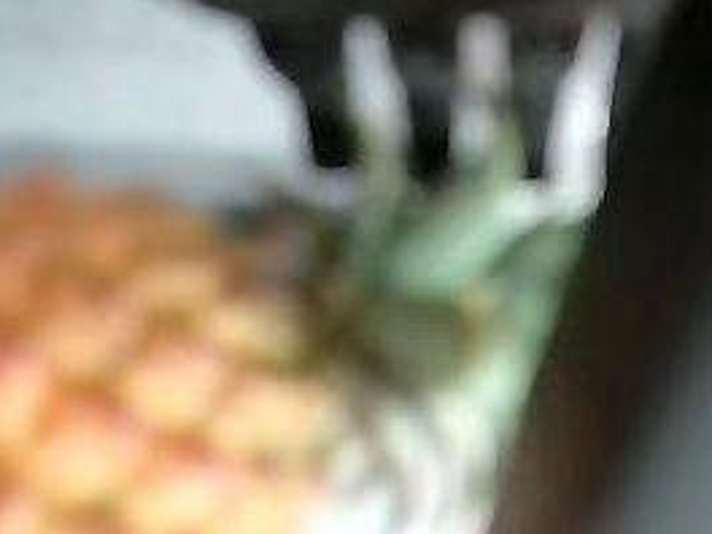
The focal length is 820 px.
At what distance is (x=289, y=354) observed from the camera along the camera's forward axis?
0.134 metres

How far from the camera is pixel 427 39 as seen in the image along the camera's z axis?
9.0 cm

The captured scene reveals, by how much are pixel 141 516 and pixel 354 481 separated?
34 millimetres

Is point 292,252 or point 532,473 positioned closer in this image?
point 532,473

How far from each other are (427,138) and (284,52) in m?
0.031

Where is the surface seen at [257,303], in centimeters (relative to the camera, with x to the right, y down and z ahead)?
(-1.5, 0.6, 13.4)

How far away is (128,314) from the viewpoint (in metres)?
0.122

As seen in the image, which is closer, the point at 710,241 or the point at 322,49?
the point at 710,241

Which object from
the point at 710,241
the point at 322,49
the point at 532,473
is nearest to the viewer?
the point at 710,241

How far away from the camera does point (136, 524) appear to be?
0.378 ft

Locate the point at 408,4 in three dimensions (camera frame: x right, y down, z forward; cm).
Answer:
(0.4, -2.0, 6.2)

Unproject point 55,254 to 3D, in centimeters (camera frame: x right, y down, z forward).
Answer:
(-4.2, -0.2, 12.4)

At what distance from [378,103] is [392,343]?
0.042 meters

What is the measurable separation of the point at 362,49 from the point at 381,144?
0.098ft

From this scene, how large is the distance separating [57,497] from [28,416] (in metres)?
0.016

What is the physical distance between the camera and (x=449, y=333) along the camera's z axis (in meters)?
0.144

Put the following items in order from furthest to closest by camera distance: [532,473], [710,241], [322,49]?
[322,49], [532,473], [710,241]

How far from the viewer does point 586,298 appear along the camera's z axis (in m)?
0.058

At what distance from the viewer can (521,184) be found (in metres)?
0.141

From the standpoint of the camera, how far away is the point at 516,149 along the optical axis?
5.34 inches

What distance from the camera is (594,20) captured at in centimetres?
6.2

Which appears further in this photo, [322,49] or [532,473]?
[322,49]
